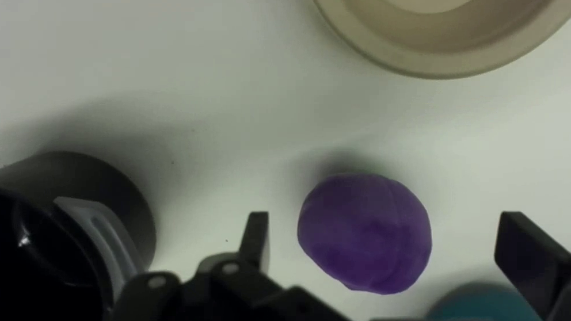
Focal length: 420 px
Measured from the camera, the spot at pixel (288, 160) is 11.0 inches away.
The distance from the camera to the toy located at (365, 233) is 8.6 inches.
Measured from the camera, the spot at pixel (422, 7) is 9.7 inches away.
The spot at pixel (69, 206) lies at roughly 8.2 inches from the camera.
The camera depth at the spot at pixel (26, 110) is 10.9 inches.
A straight line from the toy located at (365, 233) to the spot at pixel (415, 38) would be 4.3 inches long.
